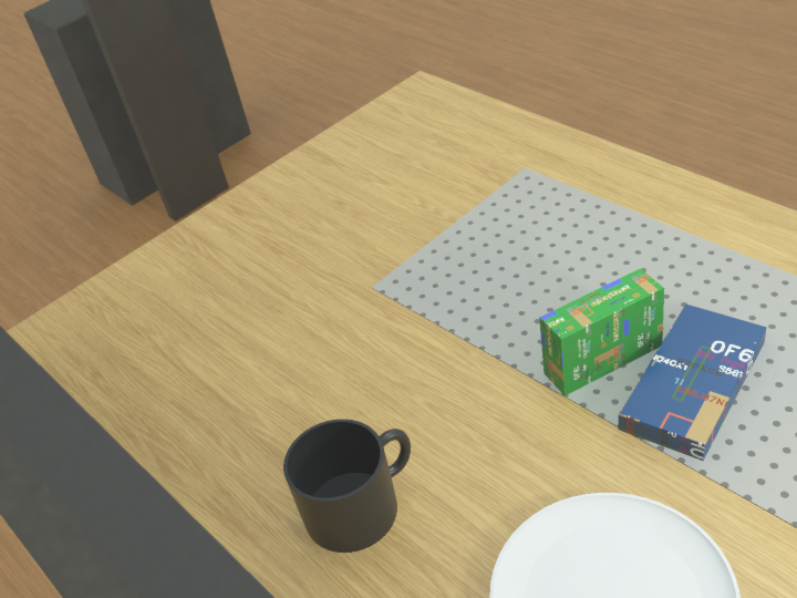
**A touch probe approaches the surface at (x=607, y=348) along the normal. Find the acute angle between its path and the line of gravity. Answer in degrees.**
90 degrees.

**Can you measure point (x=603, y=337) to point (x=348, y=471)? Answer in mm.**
269 mm.

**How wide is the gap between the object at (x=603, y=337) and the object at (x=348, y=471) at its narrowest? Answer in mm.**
160 mm.

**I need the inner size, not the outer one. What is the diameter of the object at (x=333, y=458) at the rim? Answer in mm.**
80 mm.

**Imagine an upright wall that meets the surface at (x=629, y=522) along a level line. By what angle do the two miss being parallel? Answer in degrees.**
75 degrees.

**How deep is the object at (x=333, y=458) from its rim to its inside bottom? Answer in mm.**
72 mm.

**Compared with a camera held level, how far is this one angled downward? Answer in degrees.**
42 degrees.

